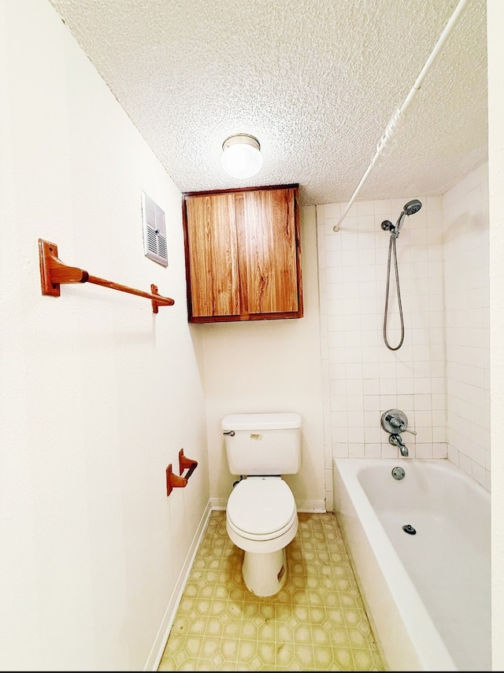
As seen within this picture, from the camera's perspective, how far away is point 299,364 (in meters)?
1.66

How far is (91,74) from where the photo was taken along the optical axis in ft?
2.37

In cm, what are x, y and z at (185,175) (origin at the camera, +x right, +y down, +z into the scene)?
(-31, -75, 124)

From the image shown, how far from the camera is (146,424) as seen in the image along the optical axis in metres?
0.91

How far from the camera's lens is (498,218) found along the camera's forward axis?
1.38 feet

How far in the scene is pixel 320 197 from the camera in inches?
60.1

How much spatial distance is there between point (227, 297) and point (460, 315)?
1.24m

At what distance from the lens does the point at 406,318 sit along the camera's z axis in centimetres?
158

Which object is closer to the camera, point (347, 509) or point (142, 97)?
point (142, 97)

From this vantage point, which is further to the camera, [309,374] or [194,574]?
[309,374]

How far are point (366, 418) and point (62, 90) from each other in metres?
1.85

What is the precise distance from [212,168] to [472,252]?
129cm

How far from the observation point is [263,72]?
0.76m

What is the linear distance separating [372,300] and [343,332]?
25 cm

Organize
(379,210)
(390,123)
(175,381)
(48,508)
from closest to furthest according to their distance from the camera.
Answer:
(48,508) → (390,123) → (175,381) → (379,210)

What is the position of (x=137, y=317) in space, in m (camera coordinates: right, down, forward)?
(-0.39, -0.06, 0.90)

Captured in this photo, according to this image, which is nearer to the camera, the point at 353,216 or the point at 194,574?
the point at 194,574

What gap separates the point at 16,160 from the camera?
499 millimetres

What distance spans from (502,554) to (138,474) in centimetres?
87

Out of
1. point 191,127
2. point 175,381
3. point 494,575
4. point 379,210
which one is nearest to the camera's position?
point 494,575

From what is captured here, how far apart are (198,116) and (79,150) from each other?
0.44 meters

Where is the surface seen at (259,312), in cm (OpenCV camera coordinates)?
(4, -13, 143)

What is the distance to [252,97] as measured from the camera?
0.83 m
